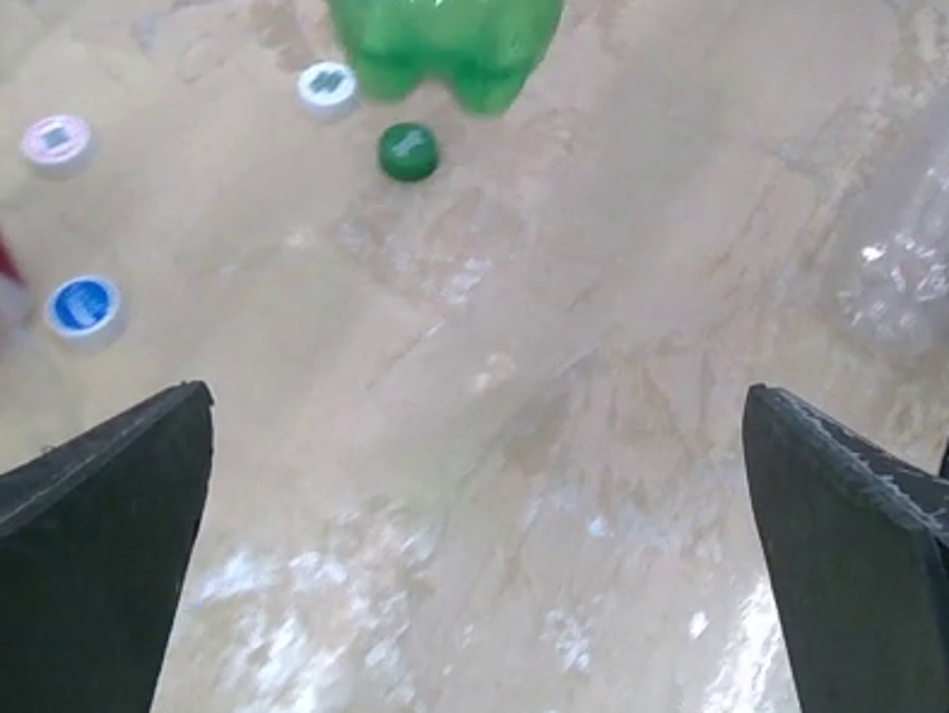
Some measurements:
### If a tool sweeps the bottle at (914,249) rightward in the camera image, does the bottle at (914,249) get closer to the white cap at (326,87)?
No.

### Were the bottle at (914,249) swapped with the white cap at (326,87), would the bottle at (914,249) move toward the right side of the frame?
No.

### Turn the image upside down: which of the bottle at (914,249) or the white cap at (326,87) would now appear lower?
The white cap.

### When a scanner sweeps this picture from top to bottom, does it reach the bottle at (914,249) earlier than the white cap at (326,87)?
No.

